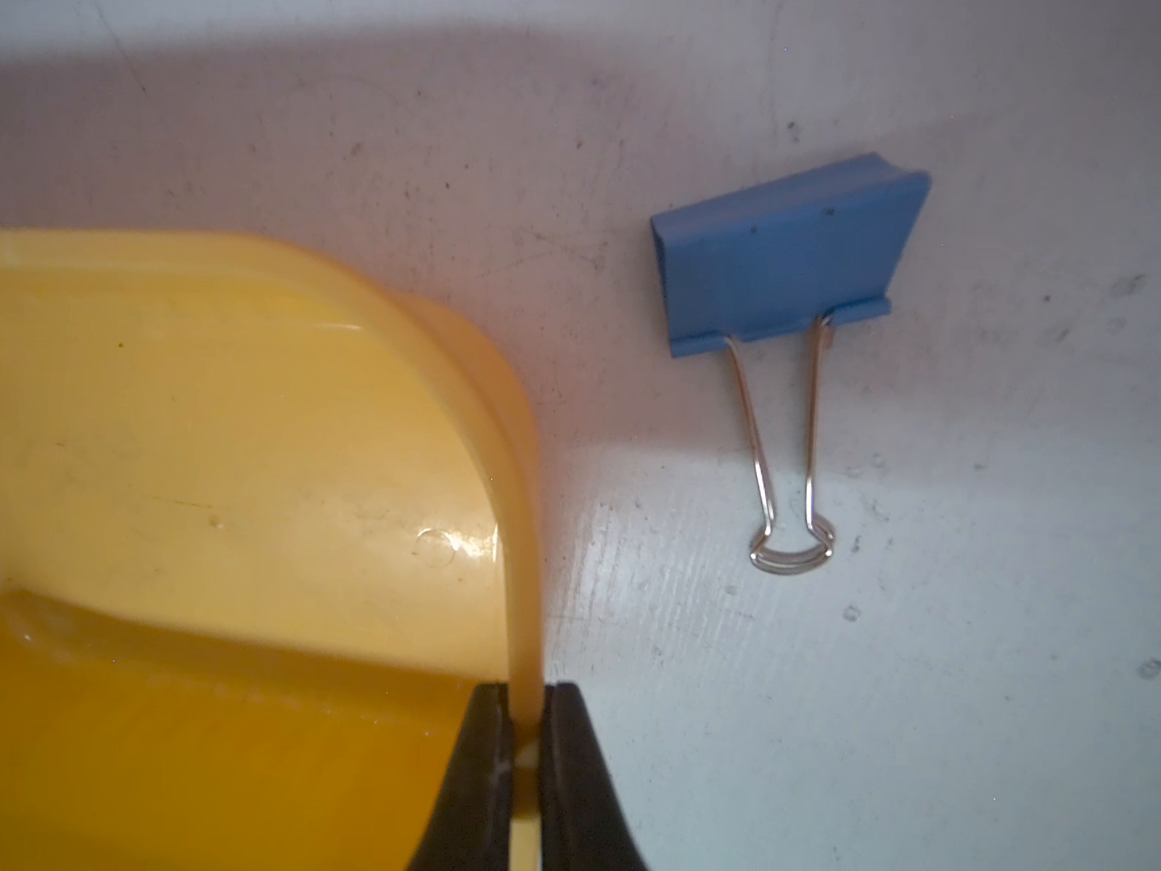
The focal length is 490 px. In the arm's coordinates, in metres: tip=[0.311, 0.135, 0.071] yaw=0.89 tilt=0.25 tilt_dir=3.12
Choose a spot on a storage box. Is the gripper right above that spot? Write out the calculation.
Storage box: at (165, 423)
Spot straight below the gripper: (574, 554)
Gap right in the image ~ -0.131 m
Gap up in the image ~ 0.035 m
Image right, in the arm's axes = (cos(yaw), sin(yaw)) = (cos(0.89), sin(0.89)) = (0.629, 0.777)
Image up, in the arm's axes = (-sin(yaw), cos(yaw)) = (-0.777, 0.629)
Move = gap right * image right + gap up * image up = -0.131 * (0.629, 0.777) + 0.035 * (-0.777, 0.629) = (-0.110, -0.080) m
New position = tip + move = (0.311, 0.135) + (-0.110, -0.080) = (0.201, 0.055) m
Distance to move = sqrt((-0.110)**2 + (-0.080)**2) = 0.136 m
Lined up (within 0.02 m)? 0.136 >= 0.02, so no
